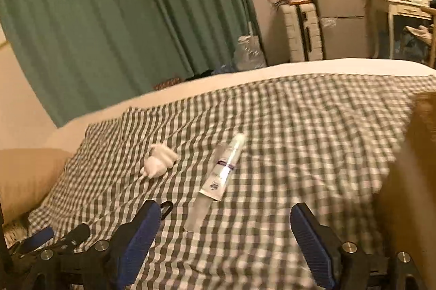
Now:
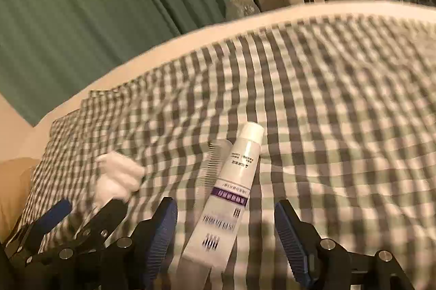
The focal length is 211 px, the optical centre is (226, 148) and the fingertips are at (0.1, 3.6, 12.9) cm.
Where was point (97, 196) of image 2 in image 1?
[144, 169]
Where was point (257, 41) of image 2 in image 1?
[250, 90]
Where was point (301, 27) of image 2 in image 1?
[278, 83]
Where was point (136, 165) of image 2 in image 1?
[173, 153]
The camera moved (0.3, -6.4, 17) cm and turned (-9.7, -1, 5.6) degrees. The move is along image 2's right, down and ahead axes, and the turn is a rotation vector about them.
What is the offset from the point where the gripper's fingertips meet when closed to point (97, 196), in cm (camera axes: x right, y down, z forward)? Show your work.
In image 1: (144, 169)
Lens distortion: too large to triangulate
Estimated depth ≈ 18.5 cm
Right of the camera ≈ -13.3 cm
Down from the camera ≈ 5.1 cm
Offset = (right, down, depth) - fingertips = (-13.3, 5.1, 18.5) - (0.1, 3.6, 12.9) = (-13.4, 1.5, 5.6) cm
Between the fingers? no
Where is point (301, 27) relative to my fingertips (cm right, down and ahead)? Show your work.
In image 1: (278, 83)
Lens distortion: too large to triangulate
Estimated depth ≈ 23.8 cm
Right of the camera ≈ 10.3 cm
Down from the camera ≈ -16.4 cm
Offset = (right, down, depth) - fingertips = (10.3, -16.4, 23.8) - (0.1, 3.6, 12.9) = (10.2, -20.0, 10.9) cm
Between the fingers? no
